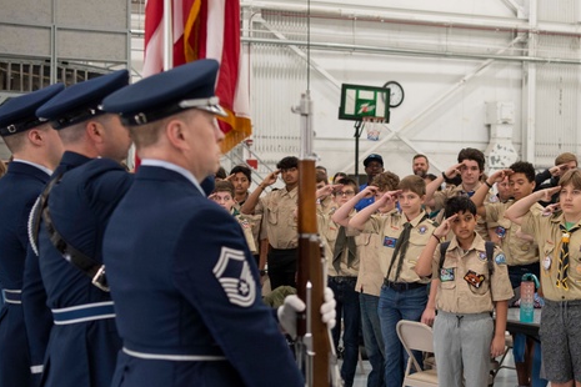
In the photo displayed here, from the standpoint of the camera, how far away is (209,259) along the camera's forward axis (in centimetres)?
225

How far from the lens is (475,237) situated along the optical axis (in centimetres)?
596

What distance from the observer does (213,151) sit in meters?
2.47

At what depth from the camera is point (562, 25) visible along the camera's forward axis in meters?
17.3

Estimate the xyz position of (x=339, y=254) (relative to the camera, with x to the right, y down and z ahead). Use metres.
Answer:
(0.38, 0.47, 8.00)

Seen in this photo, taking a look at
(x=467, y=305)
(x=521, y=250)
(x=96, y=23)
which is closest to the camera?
(x=467, y=305)

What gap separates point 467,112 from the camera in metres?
16.8

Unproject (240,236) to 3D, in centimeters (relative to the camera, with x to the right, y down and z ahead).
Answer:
(-11, 10, 230)

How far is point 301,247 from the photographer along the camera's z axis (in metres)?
2.57

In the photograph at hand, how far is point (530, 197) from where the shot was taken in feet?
22.2

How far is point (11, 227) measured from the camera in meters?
3.45

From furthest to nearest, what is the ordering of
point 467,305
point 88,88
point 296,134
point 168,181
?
point 296,134
point 467,305
point 88,88
point 168,181

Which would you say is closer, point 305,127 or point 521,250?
point 305,127

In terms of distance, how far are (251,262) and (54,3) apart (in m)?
10.0

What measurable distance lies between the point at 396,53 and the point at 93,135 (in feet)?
44.7

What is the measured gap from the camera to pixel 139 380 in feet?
7.70

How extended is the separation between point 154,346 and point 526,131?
606 inches

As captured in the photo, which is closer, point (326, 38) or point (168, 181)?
point (168, 181)

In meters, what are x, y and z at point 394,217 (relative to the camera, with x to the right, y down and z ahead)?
(0.72, 0.17, 7.20)

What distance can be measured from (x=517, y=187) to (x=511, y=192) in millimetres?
119

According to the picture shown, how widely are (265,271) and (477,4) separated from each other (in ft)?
30.5

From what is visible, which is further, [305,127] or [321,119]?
[321,119]

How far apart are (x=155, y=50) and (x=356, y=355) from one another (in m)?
4.51
